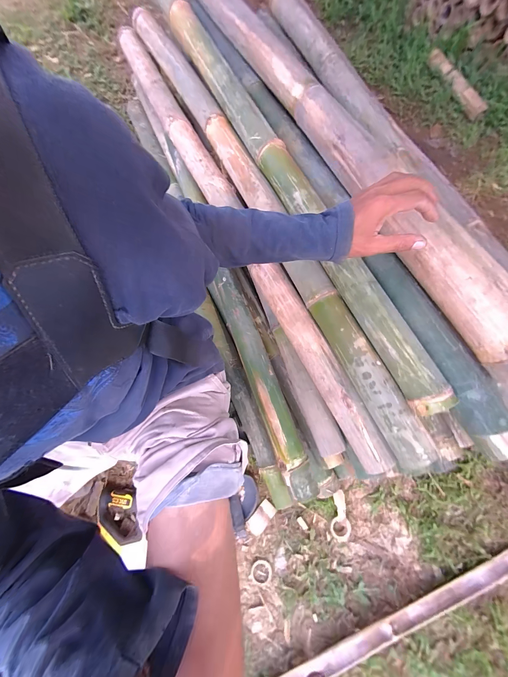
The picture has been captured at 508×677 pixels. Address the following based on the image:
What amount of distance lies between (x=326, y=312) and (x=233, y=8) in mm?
874

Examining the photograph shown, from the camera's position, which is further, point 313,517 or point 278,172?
point 313,517

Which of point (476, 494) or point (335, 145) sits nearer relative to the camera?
point (335, 145)

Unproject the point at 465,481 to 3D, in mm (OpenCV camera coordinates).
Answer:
(564, 380, 676)

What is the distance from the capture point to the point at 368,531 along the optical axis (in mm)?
677

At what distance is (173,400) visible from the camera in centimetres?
41.8

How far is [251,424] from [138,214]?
57.2 cm

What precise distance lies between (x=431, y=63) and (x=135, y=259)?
1.677 m

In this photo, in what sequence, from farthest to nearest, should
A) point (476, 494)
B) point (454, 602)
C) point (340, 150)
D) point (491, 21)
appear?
point (491, 21), point (476, 494), point (454, 602), point (340, 150)

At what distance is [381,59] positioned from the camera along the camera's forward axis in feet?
3.615

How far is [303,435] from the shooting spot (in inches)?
25.18

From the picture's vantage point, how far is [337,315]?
20.58 inches

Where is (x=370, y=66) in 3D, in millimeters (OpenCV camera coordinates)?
(515, -1200, 1117)

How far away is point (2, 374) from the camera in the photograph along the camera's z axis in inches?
5.39

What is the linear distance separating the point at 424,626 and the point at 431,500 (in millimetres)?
271

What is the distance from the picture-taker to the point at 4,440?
0.152 metres

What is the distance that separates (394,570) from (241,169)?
1082 mm

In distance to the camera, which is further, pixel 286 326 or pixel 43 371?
pixel 286 326

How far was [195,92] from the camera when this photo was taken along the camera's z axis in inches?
28.23

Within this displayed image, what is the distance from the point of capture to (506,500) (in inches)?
26.31

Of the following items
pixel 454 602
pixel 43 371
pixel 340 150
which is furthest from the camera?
pixel 454 602

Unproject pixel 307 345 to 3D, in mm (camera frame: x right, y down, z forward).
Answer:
(113, 15, 540)

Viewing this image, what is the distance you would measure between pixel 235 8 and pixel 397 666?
5.565ft
